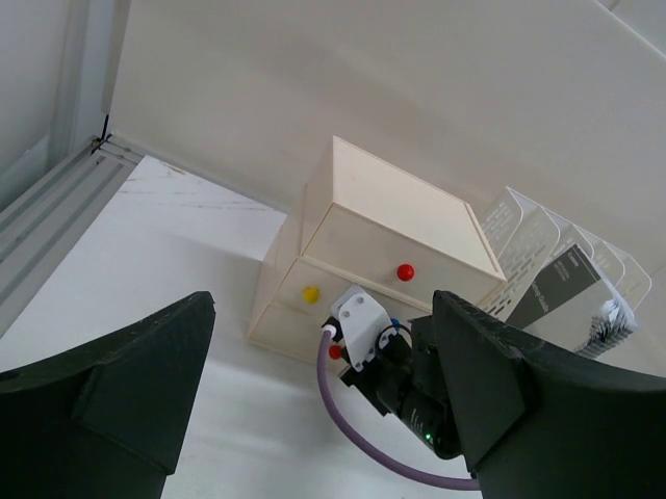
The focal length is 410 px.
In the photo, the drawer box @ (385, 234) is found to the right of the gripper.
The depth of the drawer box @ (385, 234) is 421 mm.
